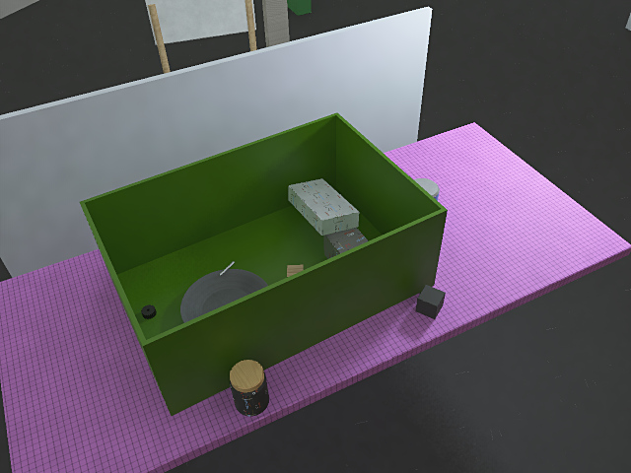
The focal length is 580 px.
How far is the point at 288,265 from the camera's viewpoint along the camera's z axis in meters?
1.277

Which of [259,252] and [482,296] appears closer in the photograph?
[482,296]

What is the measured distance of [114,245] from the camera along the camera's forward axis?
49.26 inches

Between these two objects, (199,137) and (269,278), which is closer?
(269,278)

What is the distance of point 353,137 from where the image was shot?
131.3 cm

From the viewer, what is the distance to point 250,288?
125.1 cm

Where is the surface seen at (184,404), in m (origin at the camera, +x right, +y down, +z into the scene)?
(-0.237, 0.305, 1.053)

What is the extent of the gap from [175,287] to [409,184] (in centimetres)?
55.1

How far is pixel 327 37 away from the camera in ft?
5.305

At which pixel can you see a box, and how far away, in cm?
(322,207), 128.0 cm

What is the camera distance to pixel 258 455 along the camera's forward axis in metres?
1.801

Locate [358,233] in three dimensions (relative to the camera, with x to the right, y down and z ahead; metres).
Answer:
(0.095, -0.008, 1.280)

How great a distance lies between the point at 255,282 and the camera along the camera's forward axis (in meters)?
1.253

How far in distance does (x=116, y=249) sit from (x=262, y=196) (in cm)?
35.3

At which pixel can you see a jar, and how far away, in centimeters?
(248,387), 98.4 centimeters

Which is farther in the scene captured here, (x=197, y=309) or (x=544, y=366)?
(x=544, y=366)

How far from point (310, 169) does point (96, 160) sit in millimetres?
577

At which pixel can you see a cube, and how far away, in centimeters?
(430, 302), 117.1 centimeters

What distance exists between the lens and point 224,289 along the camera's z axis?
125.8cm

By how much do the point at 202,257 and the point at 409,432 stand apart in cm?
94.8
